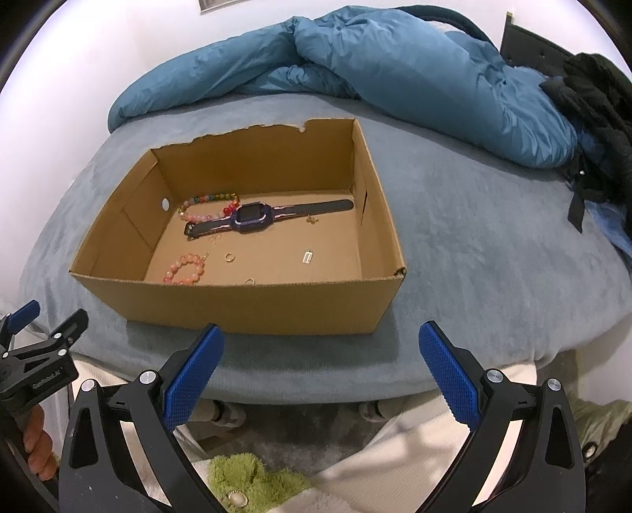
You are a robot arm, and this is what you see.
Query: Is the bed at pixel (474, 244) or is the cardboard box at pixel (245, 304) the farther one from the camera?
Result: The bed.
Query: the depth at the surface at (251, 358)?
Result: Its depth is about 21.1 centimetres.
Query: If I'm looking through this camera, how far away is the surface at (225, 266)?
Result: Close to 27.1 centimetres.
